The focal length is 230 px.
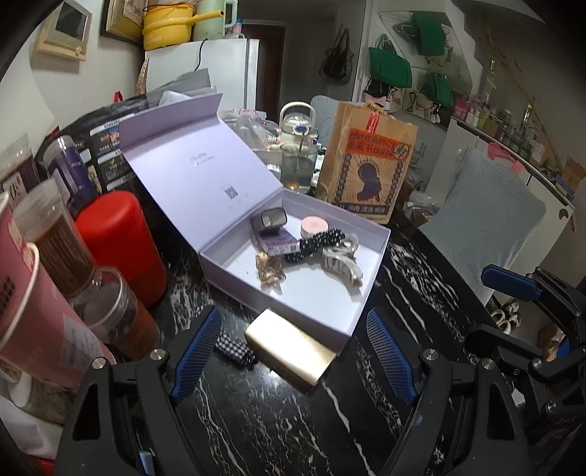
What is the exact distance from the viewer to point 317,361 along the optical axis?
219mm

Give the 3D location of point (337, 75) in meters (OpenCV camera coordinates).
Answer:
(0.439, -1.691, 1.700)

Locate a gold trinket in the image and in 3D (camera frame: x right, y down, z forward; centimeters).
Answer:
[269, 271], at (-3.3, 3.5, 32.9)

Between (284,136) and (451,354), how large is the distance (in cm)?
60.0

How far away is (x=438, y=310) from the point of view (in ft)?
1.046

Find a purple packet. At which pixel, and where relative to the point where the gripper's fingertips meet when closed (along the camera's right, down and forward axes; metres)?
[277, 242], offset (-0.023, -0.044, 0.210)

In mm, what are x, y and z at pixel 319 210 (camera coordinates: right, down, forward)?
(52, -71, 421)

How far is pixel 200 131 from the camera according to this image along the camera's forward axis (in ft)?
1.173

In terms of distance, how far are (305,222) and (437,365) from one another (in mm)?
365

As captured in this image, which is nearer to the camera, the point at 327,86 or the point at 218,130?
the point at 218,130

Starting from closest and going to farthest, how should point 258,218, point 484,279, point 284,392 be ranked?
point 484,279, point 284,392, point 258,218

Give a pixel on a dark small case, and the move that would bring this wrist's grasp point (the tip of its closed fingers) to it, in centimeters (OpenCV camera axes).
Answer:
[269, 219], offset (-3.5, -7.9, 21.3)

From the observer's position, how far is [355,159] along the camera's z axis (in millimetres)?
367

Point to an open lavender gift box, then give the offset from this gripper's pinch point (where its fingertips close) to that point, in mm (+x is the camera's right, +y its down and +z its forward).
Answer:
[238, 284], offset (-68, 11, 148)

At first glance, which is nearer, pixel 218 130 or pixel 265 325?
pixel 265 325

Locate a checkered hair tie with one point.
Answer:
(234, 350)

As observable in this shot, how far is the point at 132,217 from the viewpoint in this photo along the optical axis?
210 mm

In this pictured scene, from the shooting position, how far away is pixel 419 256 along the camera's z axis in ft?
1.357

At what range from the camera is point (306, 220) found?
0.416 m

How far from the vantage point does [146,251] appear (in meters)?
0.243

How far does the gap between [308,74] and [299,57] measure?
1.543ft

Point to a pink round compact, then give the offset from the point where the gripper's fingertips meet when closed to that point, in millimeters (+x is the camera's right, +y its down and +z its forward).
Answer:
(314, 225), offset (41, -75, 277)

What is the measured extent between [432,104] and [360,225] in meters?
2.478
